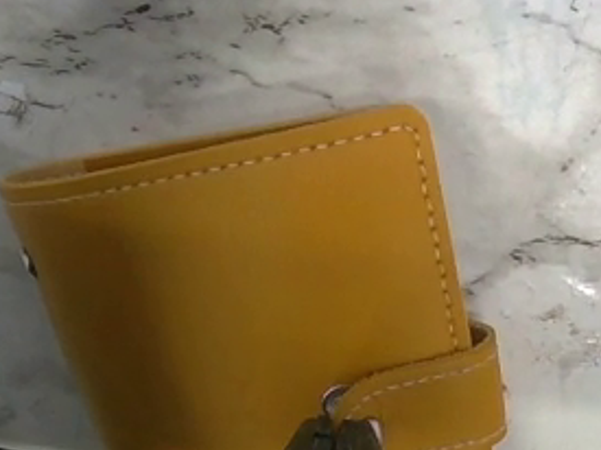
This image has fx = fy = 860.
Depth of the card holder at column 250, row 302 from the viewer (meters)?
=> About 0.151 meters
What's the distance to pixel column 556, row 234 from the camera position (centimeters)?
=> About 15.8 centimeters
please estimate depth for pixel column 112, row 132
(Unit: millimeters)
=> About 164 millimeters
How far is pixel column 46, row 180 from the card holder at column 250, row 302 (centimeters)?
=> About 4.0 centimeters
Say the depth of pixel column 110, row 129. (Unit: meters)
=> About 0.164 meters
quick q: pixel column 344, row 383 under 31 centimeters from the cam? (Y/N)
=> Y
